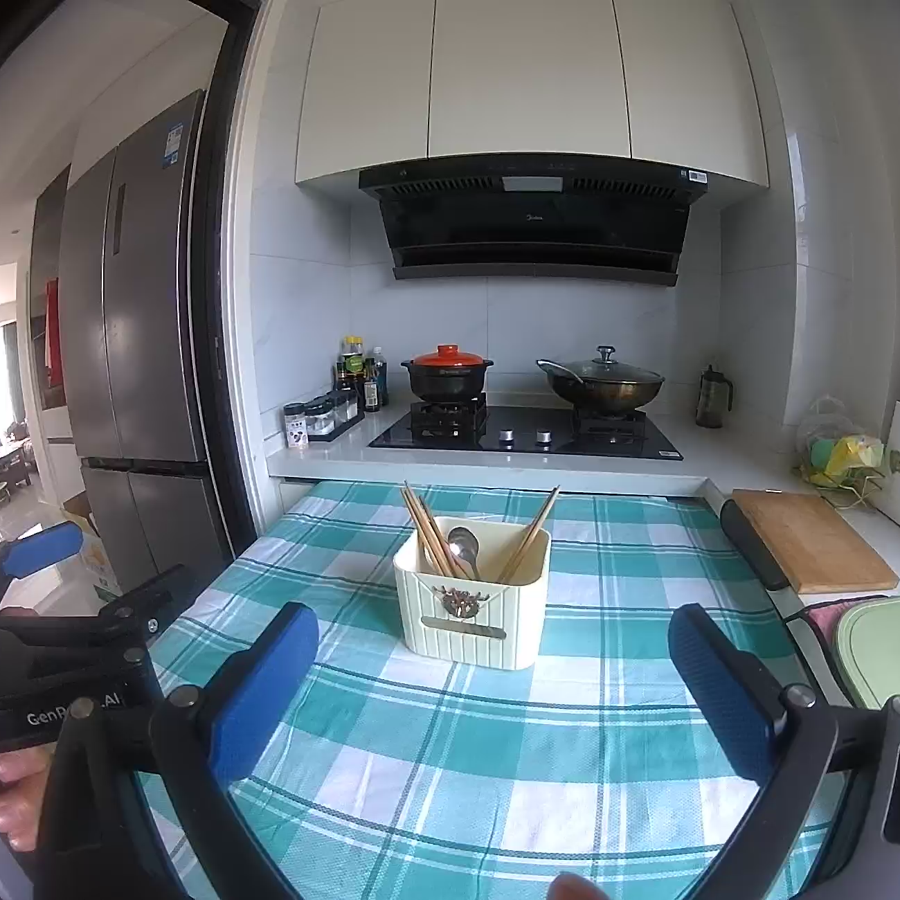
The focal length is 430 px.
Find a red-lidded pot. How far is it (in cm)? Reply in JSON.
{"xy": [447, 376], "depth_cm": 107.8}
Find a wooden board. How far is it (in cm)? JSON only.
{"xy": [816, 548], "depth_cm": 50.7}
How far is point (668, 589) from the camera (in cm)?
58.3
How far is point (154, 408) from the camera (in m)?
0.881
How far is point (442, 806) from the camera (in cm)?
29.0
